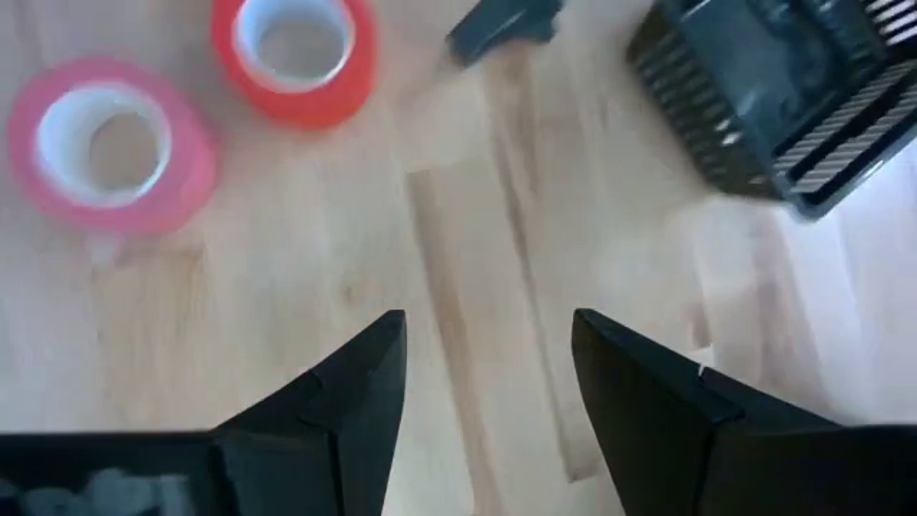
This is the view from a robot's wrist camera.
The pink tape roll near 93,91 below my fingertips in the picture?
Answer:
No.
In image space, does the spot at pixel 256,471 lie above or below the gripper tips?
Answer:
Below.
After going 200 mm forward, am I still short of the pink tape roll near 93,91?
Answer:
No.
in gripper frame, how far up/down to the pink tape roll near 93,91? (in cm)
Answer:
up 5.3
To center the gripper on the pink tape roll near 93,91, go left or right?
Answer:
left
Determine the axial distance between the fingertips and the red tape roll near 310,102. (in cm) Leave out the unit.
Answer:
9.2
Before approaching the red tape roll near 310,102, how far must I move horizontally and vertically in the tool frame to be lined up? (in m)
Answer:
left 0.066, then up 0.048
